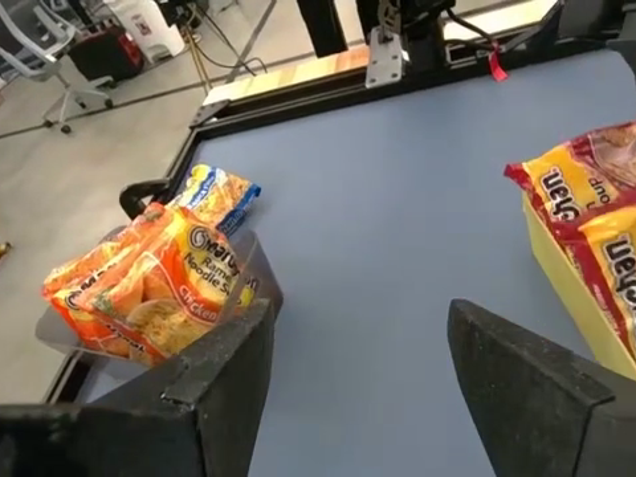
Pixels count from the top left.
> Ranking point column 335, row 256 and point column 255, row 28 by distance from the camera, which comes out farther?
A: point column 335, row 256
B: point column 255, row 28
B
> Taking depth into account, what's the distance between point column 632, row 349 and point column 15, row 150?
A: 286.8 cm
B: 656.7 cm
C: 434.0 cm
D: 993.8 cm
C
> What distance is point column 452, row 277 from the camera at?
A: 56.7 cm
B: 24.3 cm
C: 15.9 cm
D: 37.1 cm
D
